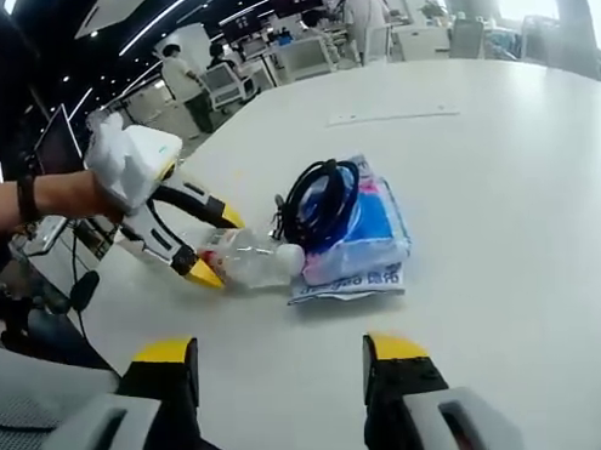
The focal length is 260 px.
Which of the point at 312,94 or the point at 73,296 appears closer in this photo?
the point at 73,296

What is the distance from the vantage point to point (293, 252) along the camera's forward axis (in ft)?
0.781

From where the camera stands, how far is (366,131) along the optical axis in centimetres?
45.1

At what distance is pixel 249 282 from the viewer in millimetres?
256

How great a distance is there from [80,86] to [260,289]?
6.052 meters

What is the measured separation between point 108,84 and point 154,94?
1293 mm

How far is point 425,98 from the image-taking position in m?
0.490

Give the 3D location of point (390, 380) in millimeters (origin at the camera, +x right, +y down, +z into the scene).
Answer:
(31, 52, 71)

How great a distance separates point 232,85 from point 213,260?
2.916 metres

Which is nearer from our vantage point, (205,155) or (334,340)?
(334,340)

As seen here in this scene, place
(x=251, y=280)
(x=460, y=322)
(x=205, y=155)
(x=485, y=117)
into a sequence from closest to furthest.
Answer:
(x=460, y=322) < (x=251, y=280) < (x=485, y=117) < (x=205, y=155)

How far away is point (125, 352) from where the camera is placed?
250 mm

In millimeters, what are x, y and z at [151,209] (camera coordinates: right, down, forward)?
(-144, -16, 219)

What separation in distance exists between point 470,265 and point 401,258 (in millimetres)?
72

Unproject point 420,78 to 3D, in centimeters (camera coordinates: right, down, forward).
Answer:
(36.7, -43.8, 61.7)

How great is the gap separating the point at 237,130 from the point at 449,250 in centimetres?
70.8

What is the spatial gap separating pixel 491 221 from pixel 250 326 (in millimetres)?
275

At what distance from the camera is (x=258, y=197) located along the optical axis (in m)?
0.405

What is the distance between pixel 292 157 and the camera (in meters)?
0.469

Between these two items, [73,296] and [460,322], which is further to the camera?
[73,296]

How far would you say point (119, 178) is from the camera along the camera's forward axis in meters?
0.166

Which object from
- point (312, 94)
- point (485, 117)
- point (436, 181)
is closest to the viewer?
point (436, 181)

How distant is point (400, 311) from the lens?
0.647 feet
